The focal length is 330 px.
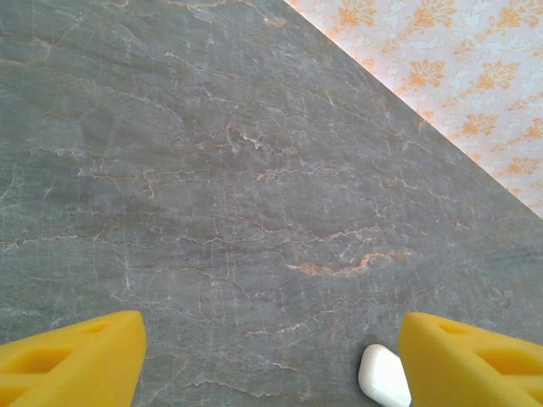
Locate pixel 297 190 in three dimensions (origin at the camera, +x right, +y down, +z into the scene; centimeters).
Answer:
(2.9, -1.3, 32.4)

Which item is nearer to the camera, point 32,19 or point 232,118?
point 32,19

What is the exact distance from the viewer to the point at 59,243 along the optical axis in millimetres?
203

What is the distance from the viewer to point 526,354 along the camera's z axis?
6.6 centimetres

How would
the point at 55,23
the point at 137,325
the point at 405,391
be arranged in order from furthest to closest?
the point at 405,391
the point at 55,23
the point at 137,325

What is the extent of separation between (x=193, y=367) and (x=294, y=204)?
163 millimetres

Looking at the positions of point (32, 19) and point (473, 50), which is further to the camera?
point (473, 50)

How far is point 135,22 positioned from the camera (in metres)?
0.280

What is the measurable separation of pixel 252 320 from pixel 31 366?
20.0 centimetres

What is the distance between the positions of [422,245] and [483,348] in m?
0.376

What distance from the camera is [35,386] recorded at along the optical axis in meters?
0.059

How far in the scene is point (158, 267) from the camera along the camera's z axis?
23.1cm

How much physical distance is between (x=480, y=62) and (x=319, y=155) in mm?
291

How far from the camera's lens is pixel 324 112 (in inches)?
15.11

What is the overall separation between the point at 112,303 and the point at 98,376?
153 mm

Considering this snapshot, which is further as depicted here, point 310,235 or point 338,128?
point 338,128

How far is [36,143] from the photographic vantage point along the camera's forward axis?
21.2cm

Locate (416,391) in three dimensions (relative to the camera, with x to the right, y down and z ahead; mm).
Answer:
(37, 47, 83)

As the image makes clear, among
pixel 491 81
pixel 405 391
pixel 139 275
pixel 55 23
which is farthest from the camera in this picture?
pixel 491 81

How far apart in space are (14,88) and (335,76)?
333mm

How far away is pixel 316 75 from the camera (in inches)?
15.69

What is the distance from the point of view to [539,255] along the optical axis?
60.8cm

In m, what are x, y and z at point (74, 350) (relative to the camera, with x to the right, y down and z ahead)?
(-0.041, 0.031, 0.070)
